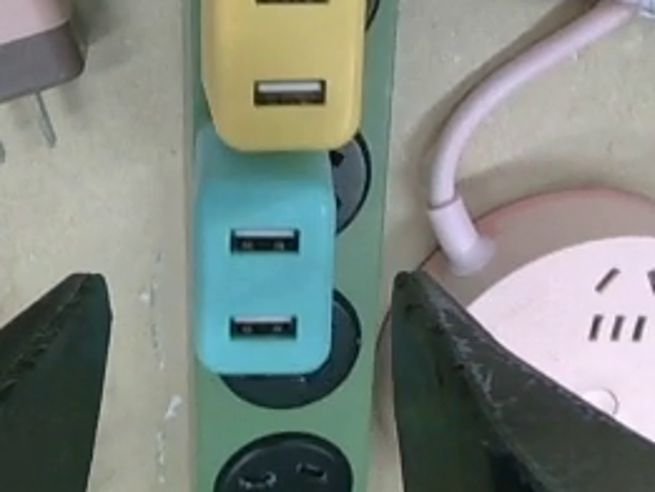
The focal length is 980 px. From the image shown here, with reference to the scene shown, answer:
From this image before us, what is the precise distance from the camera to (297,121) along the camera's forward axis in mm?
168

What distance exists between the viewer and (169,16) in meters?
0.231

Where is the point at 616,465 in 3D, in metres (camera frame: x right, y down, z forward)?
(0.023, 0.017, 0.081)

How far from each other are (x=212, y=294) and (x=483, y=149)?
0.110m

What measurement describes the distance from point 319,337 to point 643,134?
0.431 feet

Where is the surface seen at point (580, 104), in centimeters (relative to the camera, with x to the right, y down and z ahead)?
(6.9, -3.9, 26.4)

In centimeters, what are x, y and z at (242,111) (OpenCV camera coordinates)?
(-1.5, -2.3, 16.6)

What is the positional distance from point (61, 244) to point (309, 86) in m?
0.112

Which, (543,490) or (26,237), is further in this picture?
(26,237)

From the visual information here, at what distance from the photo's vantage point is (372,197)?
0.232 metres

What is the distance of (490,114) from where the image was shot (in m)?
0.260

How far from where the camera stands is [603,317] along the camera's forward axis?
26.1 centimetres

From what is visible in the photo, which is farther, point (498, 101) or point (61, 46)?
point (498, 101)

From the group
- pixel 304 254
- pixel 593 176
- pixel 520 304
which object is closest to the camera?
pixel 304 254

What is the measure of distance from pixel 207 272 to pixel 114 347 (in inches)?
4.00

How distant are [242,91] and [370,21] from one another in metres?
0.057

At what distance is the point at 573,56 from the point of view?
0.842ft

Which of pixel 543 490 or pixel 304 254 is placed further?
pixel 304 254

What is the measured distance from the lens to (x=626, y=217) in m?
0.260

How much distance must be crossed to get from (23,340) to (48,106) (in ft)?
0.438

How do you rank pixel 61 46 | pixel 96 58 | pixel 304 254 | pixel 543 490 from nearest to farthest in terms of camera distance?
pixel 543 490, pixel 304 254, pixel 61 46, pixel 96 58

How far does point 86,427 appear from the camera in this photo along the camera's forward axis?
0.134 metres

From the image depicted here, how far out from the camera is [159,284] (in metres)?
0.264
